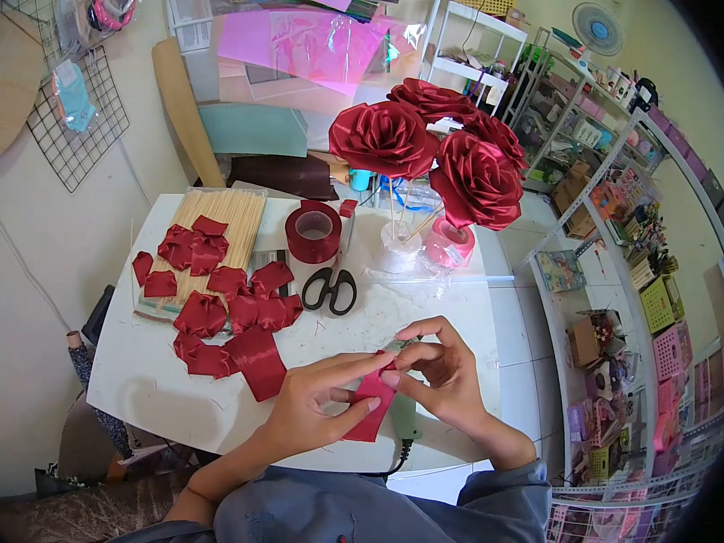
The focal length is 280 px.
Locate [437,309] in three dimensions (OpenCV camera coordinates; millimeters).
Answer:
(110, 55, 392)

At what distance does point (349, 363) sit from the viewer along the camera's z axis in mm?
203

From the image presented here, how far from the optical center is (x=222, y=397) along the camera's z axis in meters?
0.283

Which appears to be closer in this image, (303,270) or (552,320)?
(303,270)

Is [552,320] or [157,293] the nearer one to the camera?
[157,293]

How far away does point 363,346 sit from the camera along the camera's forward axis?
34.9 centimetres

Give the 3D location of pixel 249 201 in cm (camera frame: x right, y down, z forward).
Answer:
(-18.0, -11.3, 41.3)

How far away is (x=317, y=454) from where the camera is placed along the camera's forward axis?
0.277 m

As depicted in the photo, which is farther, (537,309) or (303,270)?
(537,309)

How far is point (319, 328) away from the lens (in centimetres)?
35.1

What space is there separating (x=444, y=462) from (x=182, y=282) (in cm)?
42.8

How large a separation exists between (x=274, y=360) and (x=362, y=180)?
4.148ft

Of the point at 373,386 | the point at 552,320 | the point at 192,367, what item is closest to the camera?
the point at 373,386

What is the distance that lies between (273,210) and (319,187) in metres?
0.987

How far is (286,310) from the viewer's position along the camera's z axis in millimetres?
349

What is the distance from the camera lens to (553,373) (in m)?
1.000

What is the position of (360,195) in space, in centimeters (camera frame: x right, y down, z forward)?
(-0.7, -39.3, 141.7)

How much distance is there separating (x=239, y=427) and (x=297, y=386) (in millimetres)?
166

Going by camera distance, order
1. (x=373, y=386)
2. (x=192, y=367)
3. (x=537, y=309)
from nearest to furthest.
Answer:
(x=373, y=386) → (x=192, y=367) → (x=537, y=309)

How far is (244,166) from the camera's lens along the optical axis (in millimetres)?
1289

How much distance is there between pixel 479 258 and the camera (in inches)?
17.60

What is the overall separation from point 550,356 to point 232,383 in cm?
132.8

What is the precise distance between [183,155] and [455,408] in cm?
137.5
